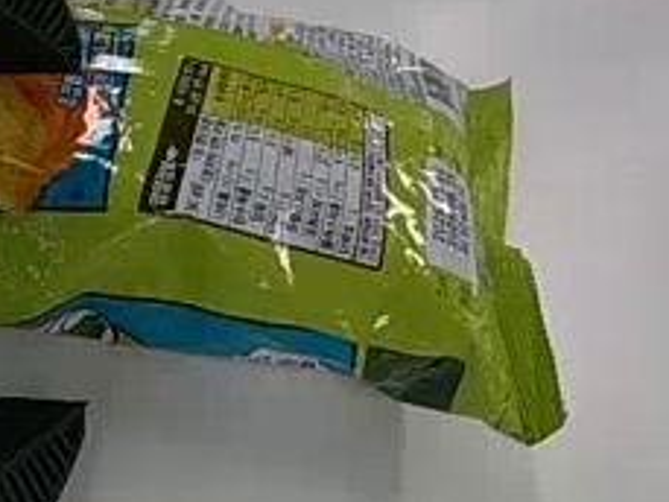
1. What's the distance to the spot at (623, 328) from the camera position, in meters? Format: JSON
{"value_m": 0.276}
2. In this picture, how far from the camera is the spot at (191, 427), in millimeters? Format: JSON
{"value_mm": 188}
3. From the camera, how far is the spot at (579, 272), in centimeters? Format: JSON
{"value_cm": 28.5}
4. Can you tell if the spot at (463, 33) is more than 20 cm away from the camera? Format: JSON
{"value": true}
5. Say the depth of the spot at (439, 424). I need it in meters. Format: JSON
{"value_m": 0.219}
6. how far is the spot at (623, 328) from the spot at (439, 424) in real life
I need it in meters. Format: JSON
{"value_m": 0.108}
